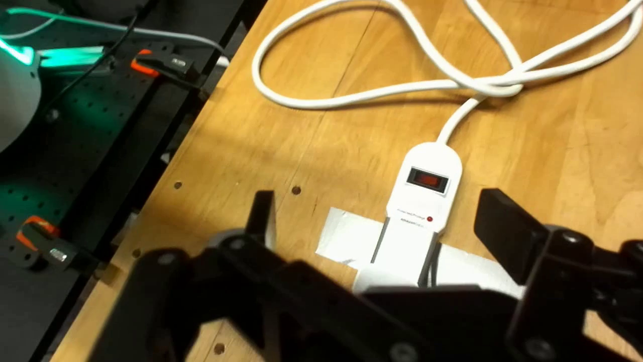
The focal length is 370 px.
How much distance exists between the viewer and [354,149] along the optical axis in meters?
0.379

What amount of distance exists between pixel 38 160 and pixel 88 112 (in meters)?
0.079

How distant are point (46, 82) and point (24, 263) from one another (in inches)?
9.28

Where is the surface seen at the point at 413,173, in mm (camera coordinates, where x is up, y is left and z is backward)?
(8, -79, -320)

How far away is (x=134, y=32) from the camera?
0.480m

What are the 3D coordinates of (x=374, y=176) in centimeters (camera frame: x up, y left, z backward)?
(0.6, -5.1, -36.3)

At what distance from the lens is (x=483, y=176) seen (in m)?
0.342

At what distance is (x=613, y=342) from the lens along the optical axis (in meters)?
0.104

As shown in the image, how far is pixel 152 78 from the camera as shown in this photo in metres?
0.458

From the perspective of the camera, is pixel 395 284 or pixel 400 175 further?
pixel 400 175

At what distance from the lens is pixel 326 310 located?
0.083 meters

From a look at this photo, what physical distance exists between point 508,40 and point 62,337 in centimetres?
54.8

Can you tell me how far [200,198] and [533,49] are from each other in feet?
1.260

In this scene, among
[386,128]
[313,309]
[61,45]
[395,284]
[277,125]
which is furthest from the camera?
[61,45]

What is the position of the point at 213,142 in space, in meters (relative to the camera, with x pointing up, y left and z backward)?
(0.046, 0.125, -0.420)

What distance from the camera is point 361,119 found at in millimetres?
392

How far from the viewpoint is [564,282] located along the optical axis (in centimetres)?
8.8

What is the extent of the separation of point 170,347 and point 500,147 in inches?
13.55

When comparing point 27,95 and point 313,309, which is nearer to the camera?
point 313,309

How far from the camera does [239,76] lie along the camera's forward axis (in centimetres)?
45.2

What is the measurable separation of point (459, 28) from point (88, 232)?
0.466 m

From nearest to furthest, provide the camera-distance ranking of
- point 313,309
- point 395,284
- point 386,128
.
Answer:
1. point 313,309
2. point 395,284
3. point 386,128

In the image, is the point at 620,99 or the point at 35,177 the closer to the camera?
the point at 620,99
